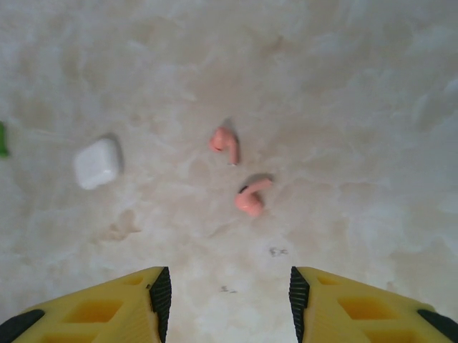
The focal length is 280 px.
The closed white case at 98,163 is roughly 5.6 cm across.
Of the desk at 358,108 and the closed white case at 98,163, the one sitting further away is the closed white case.
